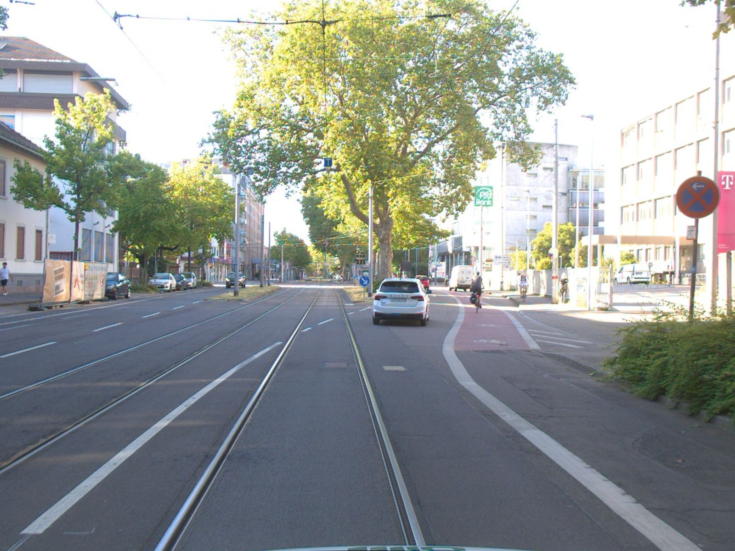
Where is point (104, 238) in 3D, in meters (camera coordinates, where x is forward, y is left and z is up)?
(59.91, 21.24, 2.85)

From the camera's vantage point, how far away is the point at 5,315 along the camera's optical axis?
89.3 feet

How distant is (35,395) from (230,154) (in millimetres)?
42180

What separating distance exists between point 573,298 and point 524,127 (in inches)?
678

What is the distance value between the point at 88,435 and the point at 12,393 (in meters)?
3.32

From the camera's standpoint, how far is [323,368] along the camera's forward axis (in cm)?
1214

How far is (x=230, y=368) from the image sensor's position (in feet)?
39.4

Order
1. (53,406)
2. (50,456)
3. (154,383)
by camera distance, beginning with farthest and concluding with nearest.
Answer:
(154,383)
(53,406)
(50,456)

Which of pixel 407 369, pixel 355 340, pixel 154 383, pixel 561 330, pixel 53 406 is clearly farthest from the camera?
pixel 561 330

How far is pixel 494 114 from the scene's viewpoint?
177 feet

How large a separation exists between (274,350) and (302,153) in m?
35.6

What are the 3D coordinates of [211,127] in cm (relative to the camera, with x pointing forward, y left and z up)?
(5056, 1066, 962)

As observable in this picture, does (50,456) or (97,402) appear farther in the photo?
(97,402)

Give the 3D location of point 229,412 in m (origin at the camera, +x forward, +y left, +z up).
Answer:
(8.36, 1.55, -1.46)

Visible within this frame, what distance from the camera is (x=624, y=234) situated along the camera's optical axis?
244ft

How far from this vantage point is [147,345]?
15917mm

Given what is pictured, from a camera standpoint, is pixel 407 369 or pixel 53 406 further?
pixel 407 369

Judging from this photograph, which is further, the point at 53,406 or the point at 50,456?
the point at 53,406

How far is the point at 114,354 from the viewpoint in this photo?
45.9ft

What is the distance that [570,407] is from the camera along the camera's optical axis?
905cm

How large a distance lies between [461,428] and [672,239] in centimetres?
7350

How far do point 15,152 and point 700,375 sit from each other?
4119 cm

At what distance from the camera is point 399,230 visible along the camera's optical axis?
5997 cm
